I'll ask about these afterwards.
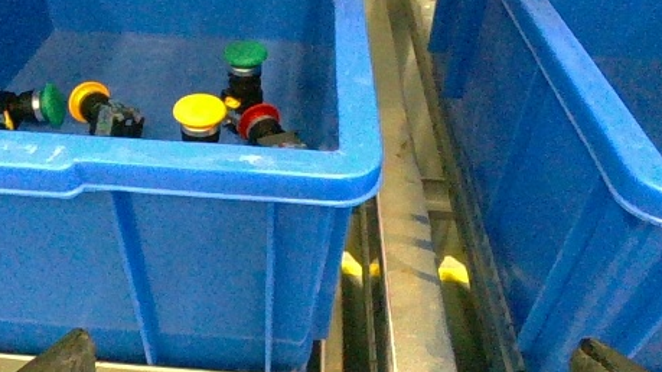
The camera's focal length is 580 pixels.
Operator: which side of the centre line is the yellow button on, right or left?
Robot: left
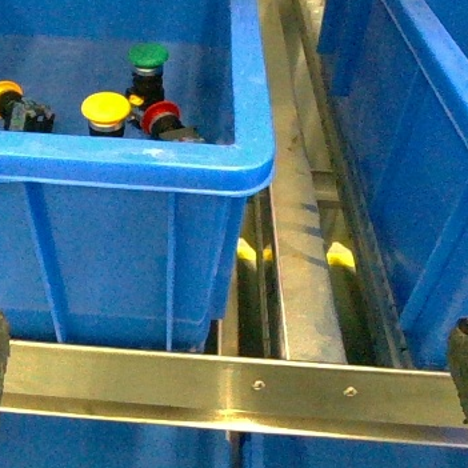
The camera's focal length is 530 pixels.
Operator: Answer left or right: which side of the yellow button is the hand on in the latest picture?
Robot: right
